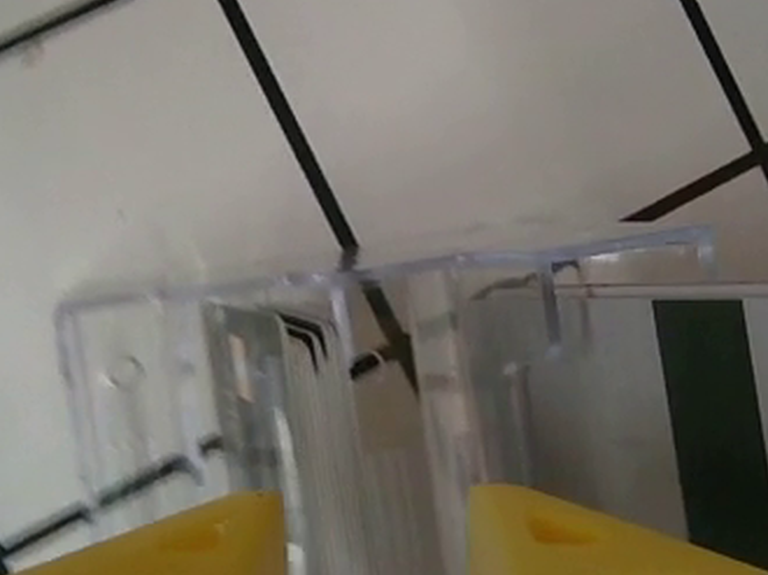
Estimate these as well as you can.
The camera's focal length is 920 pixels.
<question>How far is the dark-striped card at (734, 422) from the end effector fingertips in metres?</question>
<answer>0.044 meters</answer>
